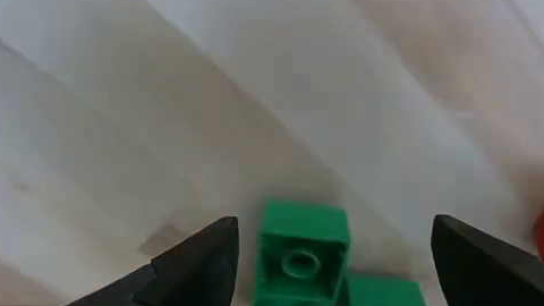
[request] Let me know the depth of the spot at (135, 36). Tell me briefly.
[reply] Estimated at 126 mm.
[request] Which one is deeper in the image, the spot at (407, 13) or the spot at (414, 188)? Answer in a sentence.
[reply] The spot at (414, 188) is the more distant one.
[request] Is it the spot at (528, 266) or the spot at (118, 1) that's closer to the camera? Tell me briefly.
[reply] Closer: the spot at (528, 266)
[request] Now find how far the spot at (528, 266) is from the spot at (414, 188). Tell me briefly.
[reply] Looks like 73 mm.
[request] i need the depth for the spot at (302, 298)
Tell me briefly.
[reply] Looks like 136 mm.
